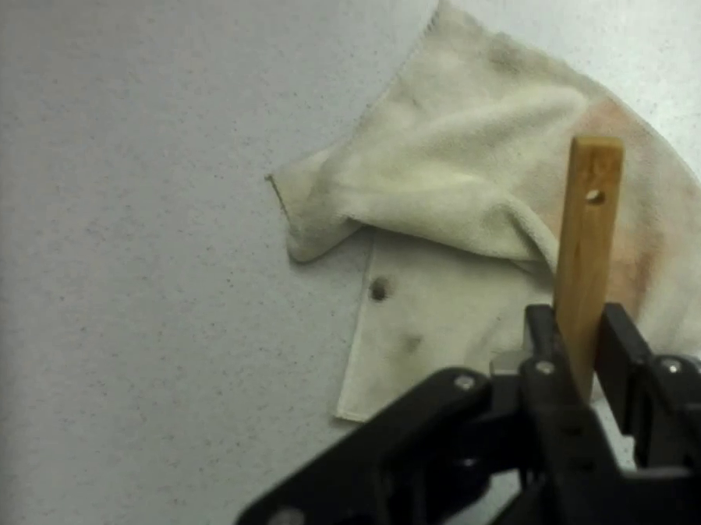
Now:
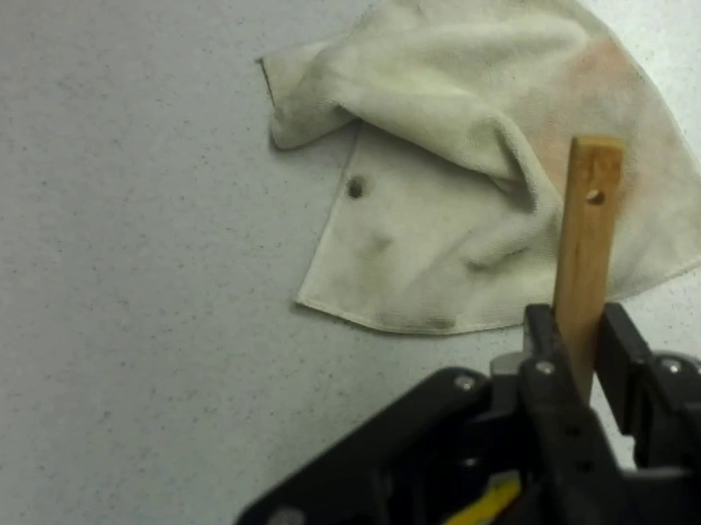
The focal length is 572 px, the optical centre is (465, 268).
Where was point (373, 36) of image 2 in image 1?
[374, 141]
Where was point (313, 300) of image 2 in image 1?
[351, 412]
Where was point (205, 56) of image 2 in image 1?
[218, 182]
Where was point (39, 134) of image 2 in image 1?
[73, 282]
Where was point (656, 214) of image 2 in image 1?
[689, 272]
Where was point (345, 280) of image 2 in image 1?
[381, 384]
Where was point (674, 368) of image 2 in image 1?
on the gripper
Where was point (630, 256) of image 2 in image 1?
[669, 322]
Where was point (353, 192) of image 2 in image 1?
[377, 295]
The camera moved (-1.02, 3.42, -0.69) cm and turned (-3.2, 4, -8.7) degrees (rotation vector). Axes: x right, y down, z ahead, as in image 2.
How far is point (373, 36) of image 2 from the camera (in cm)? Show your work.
Match in image 1: (374, 141)
Lens distortion: small
With the camera's turn undone = (374, 141) rotated by (3.2, -4, 8.7) degrees = (354, 89)
Disparity in y = 89 - 36 = 53 px
Pixels from centre = 89 - 268 = -179 px
Depth = (focal length · move down - pixels from centre · move ahead) / disparity = (572 · 3.42 - (-179) · (-0.69)) / 53 = (1956.24 - 123.51) / 53 = 1832.73 / 53 = 34.6 cm
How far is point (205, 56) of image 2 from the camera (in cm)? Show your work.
Match in image 1: (218, 182)
Lens distortion: small
With the camera's turn undone = (218, 182) rotated by (3.2, -4, 8.7) degrees = (185, 104)
Disparity in y = 104 - 56 = 48 px
Pixels from centre = 104 - 268 = -164 px
Depth = (focal length · move down - pixels from centre · move ahead) / disparity = (572 · 3.42 - (-164) · (-0.69)) / 48 = (1956.24 - 113.16) / 48 = 1843.08 / 48 = 38.4 cm
